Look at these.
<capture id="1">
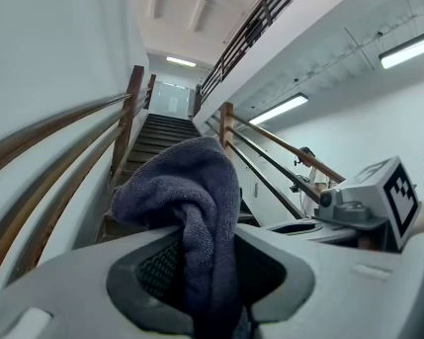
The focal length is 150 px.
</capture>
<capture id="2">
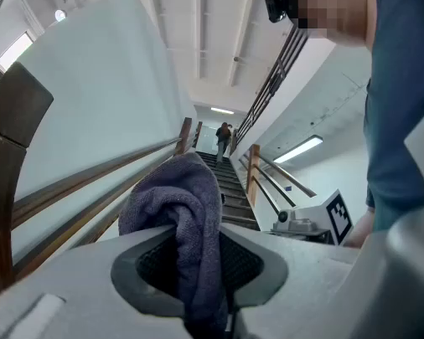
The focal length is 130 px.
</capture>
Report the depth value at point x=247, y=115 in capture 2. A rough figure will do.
354 centimeters
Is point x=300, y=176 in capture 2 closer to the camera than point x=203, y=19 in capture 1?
yes
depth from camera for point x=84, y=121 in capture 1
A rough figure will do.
75 centimeters
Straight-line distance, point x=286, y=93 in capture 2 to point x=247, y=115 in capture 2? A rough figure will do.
228 centimeters
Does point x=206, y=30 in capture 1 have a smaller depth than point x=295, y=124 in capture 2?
no
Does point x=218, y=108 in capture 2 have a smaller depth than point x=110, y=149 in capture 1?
no
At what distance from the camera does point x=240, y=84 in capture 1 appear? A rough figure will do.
173 centimeters
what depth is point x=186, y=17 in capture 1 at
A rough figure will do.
353 centimeters
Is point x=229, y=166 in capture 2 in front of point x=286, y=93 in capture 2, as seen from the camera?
no
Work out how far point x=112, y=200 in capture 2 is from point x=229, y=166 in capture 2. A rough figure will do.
314 centimeters
